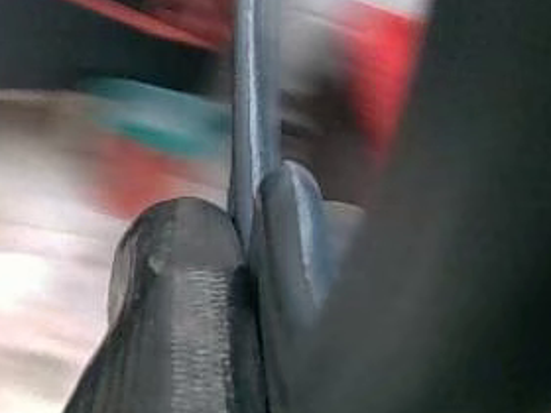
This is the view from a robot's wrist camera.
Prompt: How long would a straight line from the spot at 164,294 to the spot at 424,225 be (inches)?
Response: Roughly 1.0 inches

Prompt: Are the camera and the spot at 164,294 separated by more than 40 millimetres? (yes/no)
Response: Yes

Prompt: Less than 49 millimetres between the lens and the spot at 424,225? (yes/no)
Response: No

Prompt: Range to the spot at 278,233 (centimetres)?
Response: Roughly 8.1 centimetres

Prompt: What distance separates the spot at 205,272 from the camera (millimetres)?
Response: Roughly 79 millimetres

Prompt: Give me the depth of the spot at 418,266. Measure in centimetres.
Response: Roughly 7.8 centimetres

